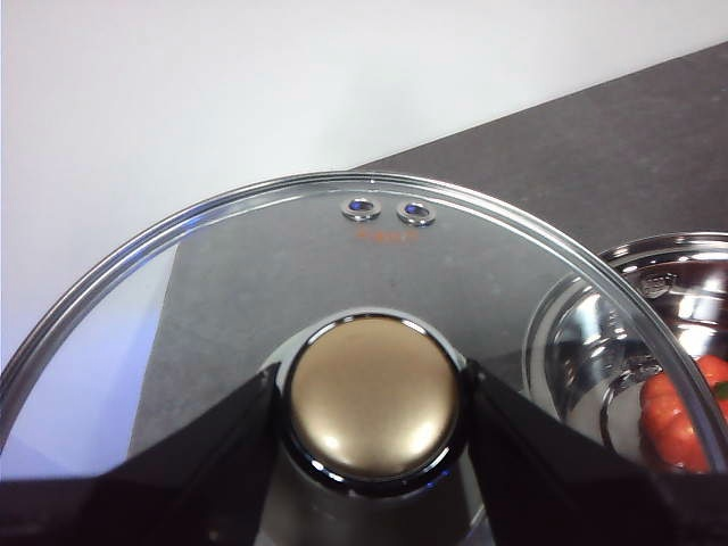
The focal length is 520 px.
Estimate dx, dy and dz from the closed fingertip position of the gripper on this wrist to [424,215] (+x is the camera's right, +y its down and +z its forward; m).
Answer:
(0.021, -0.050, 0.072)

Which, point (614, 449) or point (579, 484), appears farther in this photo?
point (614, 449)

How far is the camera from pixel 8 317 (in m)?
0.902

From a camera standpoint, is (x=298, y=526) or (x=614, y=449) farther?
(x=614, y=449)

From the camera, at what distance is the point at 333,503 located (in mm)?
111

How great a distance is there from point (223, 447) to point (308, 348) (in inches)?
1.23

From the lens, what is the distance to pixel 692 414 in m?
0.152

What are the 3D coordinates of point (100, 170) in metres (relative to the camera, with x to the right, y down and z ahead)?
(-0.401, -0.153, 0.767)

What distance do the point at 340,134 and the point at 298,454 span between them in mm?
752

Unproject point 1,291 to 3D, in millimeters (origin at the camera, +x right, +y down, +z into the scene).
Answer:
(-614, 30, 858)

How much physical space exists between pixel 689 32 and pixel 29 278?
1116 mm

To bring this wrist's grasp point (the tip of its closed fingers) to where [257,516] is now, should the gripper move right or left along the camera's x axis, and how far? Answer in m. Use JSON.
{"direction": "left", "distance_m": 0.023}

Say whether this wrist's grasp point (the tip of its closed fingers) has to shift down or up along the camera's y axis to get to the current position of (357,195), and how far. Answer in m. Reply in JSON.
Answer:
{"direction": "up", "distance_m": 0.058}

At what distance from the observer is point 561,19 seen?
73.1cm

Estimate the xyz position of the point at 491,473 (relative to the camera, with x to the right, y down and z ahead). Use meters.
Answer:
(0.024, 0.040, 0.103)

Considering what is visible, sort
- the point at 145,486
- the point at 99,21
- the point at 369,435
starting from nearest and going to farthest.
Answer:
the point at 145,486 → the point at 369,435 → the point at 99,21

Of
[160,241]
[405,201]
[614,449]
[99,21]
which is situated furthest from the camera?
[99,21]

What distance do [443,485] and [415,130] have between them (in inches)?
29.87

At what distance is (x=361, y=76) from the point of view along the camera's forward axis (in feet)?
2.483

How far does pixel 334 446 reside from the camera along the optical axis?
10.1 cm

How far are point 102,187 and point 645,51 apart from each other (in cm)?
83.7

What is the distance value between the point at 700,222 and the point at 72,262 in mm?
921

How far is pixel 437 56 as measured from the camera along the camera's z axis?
74.8cm

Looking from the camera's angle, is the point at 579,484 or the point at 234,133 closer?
the point at 579,484

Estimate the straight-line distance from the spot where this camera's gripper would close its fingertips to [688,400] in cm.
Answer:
9.7

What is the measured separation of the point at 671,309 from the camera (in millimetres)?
418

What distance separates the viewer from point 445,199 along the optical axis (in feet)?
0.656
